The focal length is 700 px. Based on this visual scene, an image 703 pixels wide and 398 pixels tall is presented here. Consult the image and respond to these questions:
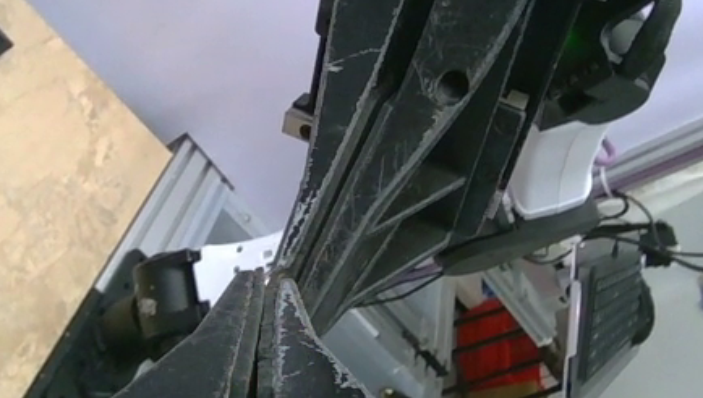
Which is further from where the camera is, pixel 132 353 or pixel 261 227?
pixel 261 227

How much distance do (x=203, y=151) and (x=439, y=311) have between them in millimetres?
593

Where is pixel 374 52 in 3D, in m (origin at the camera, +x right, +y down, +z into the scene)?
(0.006, -0.039, 0.186)

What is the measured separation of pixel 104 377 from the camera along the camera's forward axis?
2.128 ft

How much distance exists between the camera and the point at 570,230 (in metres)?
0.534

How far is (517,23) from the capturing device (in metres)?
0.187

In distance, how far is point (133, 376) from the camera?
2.210ft

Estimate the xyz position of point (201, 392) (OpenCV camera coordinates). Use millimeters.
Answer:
(-18, 23, 82)

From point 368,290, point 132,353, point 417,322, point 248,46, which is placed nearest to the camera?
point 368,290

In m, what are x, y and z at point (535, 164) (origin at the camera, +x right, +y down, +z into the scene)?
(0.119, -0.023, 0.464)

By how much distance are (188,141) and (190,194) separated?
77 mm

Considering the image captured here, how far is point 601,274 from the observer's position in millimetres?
789

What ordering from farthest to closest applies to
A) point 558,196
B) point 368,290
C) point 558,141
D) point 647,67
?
point 558,196 → point 558,141 → point 647,67 → point 368,290

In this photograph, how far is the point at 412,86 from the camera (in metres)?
0.182

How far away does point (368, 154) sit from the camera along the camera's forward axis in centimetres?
18.1

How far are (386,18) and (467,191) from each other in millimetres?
65

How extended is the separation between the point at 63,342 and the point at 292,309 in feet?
1.938

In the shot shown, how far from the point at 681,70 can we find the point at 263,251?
474 mm

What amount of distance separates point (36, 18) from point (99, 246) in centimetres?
27.8

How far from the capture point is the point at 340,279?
182 mm

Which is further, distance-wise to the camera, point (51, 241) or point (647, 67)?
point (51, 241)

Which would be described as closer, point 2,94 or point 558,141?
point 558,141

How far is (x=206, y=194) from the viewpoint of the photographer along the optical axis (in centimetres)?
88.6
